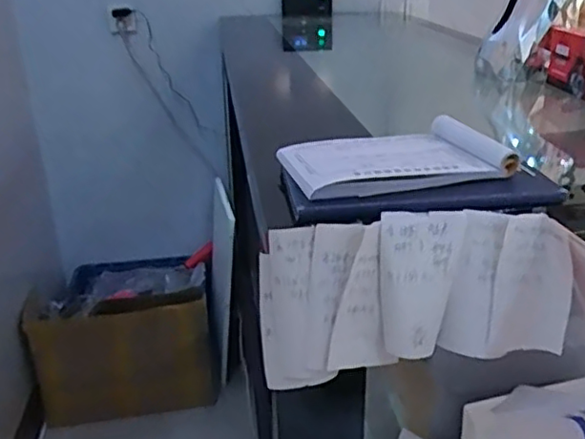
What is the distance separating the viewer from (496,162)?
575 mm

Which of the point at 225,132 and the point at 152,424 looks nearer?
the point at 152,424

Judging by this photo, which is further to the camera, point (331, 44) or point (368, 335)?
point (331, 44)

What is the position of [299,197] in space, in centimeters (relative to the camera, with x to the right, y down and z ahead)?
(0.6, -2.0, 55.3)

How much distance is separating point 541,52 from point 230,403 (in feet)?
4.31

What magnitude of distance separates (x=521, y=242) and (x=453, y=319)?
9.1 cm

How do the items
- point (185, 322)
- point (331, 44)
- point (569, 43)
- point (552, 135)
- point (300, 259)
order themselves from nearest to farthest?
point (300, 259) < point (569, 43) < point (552, 135) < point (185, 322) < point (331, 44)

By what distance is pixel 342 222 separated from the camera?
0.53m

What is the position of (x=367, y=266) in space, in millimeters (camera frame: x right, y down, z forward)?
(65, 41, 541)

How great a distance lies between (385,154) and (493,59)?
54.8 cm

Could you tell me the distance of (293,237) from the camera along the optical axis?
0.53m

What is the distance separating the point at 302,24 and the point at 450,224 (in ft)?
5.57

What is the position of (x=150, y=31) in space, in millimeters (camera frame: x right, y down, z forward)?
(-473, -629, 2113)

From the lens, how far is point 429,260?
1.773 feet

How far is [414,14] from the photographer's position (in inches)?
85.33

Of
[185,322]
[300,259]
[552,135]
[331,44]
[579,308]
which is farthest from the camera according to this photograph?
[331,44]

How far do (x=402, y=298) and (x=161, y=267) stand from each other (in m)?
1.75

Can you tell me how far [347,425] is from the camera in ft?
2.16

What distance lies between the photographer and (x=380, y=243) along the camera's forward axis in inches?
21.02

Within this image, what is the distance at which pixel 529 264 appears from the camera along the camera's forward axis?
55.3 cm

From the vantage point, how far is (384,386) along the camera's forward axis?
2.583 ft

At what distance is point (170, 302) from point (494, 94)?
1.17m

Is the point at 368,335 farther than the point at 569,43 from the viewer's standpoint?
No
